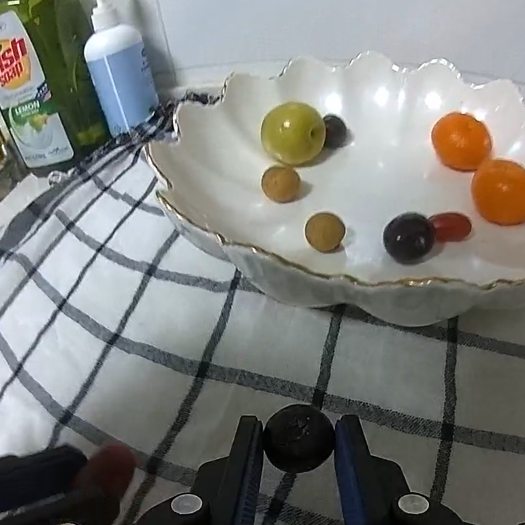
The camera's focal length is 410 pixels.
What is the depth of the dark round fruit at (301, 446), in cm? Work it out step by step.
Actual size: about 2.1 cm
Opposite edges: (288, 406), (309, 470)
Apparent size = sqrt((309 - 288)^2 + (470 - 406)^2) = 67 px
Distance from the camera = focal length * actual size / apparent size = 410 * 2.1 / 67 = 12.9 cm
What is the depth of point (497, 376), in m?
0.180
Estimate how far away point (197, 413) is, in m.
0.183
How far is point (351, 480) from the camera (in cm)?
9.1
